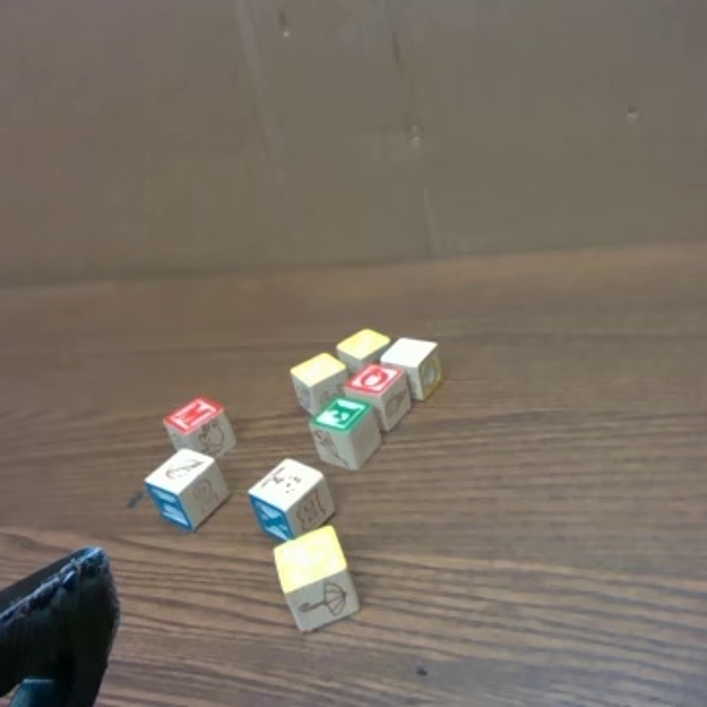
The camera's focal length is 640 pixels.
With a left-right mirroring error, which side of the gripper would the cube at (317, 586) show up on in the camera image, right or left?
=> right
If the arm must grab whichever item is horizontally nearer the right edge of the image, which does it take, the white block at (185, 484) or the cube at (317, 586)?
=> the cube
